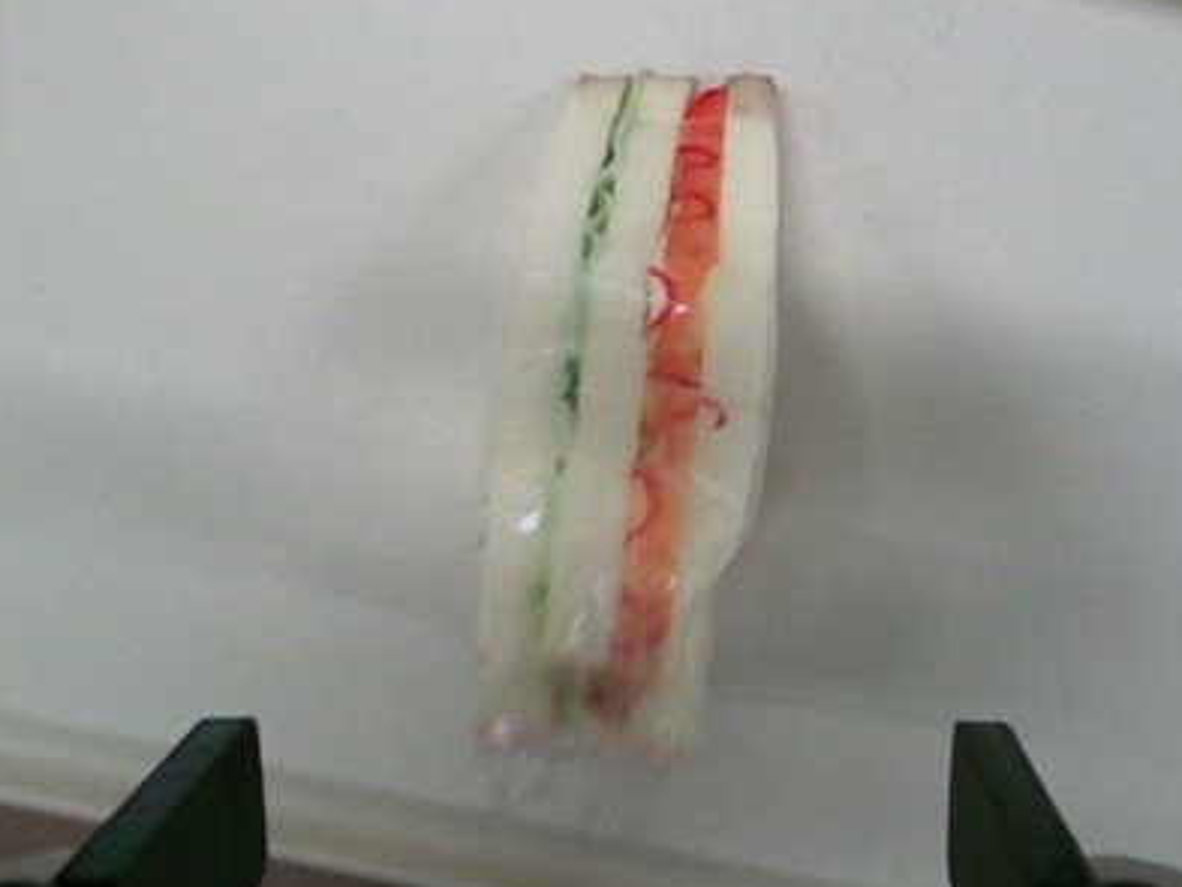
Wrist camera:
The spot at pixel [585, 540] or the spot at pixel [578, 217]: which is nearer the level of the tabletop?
spot at pixel [578, 217]

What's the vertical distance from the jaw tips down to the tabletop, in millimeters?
131

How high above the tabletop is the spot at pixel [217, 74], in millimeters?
0

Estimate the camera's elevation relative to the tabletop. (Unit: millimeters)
276

